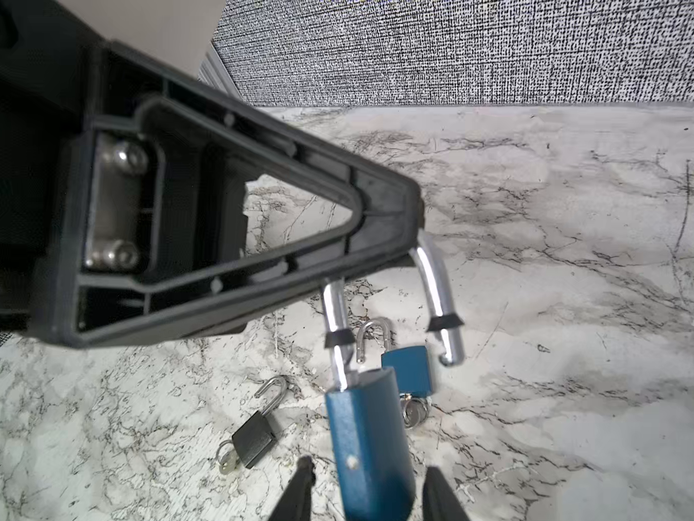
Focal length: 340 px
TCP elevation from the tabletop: 14.9 cm
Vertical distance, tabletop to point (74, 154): 22.9 cm
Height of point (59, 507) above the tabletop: 0.0 cm
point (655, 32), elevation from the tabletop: 4.3 cm
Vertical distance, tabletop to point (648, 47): 3.1 cm
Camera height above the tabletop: 24.9 cm
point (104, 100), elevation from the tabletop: 23.3 cm
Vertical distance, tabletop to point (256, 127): 21.7 cm
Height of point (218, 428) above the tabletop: 0.0 cm
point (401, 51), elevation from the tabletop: 4.9 cm
